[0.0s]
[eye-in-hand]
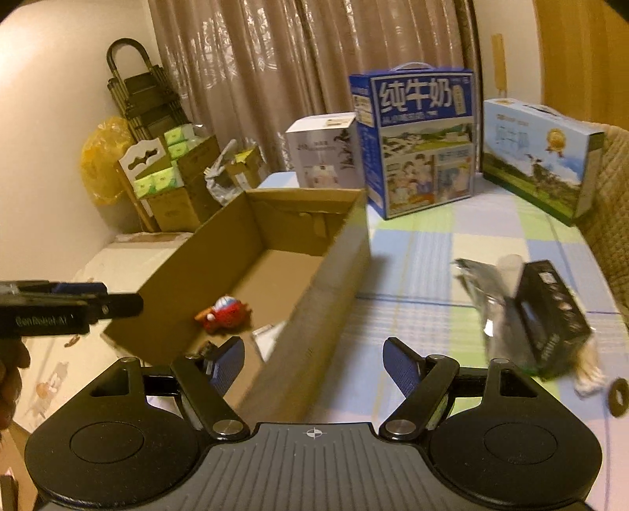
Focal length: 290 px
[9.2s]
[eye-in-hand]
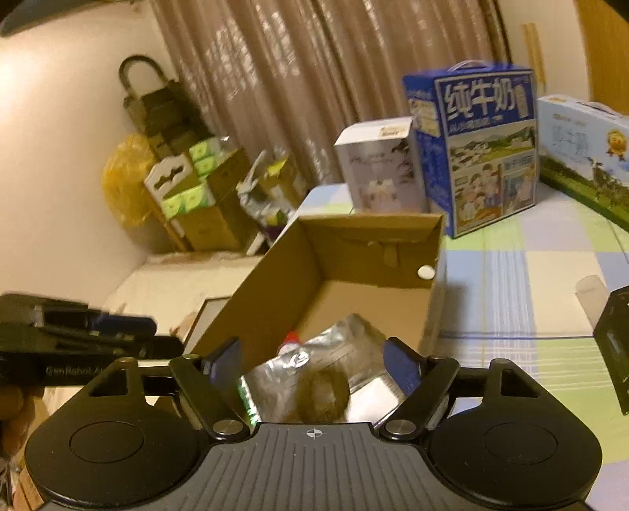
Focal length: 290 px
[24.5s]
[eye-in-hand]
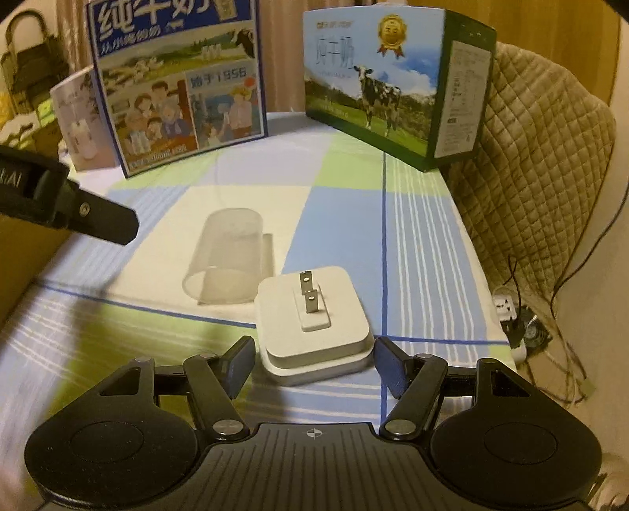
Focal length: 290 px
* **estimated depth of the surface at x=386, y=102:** 31cm
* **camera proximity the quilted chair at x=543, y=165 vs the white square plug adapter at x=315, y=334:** the white square plug adapter
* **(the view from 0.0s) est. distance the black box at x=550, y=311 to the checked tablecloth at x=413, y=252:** 26cm
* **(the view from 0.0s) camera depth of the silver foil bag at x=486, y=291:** 32cm
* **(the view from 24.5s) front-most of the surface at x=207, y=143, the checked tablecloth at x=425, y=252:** the checked tablecloth at x=425, y=252
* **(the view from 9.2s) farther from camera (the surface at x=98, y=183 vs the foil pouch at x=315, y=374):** the surface at x=98, y=183
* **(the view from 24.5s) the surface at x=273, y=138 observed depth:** 40cm
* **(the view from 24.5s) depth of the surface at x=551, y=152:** 40cm
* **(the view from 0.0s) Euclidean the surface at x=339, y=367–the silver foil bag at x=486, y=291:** 20cm
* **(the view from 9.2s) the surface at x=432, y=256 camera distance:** 37cm
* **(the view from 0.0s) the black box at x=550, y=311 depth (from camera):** 24cm
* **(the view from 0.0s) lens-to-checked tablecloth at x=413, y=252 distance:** 48cm
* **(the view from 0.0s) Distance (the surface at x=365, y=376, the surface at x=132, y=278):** 117cm
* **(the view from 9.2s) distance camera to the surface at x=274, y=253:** 39cm
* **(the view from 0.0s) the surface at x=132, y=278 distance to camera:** 112cm
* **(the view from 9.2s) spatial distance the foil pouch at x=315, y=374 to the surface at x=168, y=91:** 203cm
